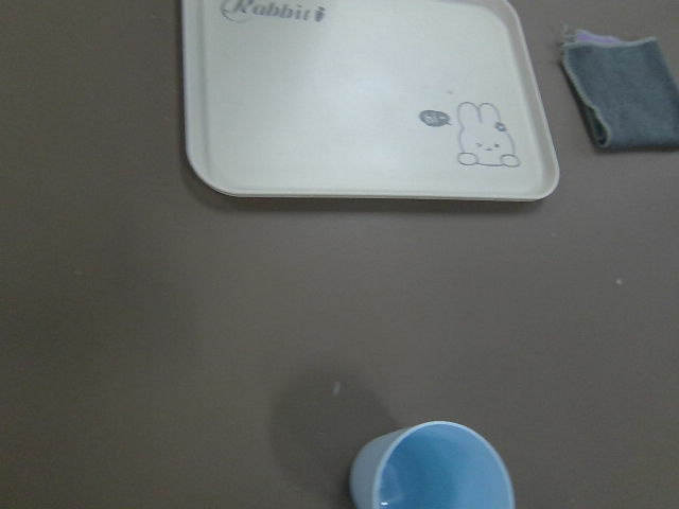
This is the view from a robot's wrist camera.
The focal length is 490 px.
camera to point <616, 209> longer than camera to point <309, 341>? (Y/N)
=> Y
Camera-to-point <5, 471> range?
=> Around 27.2 cm.
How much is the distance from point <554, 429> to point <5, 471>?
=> That's roughly 35.5 cm.
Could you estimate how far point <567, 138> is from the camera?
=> About 45.3 cm from the camera.
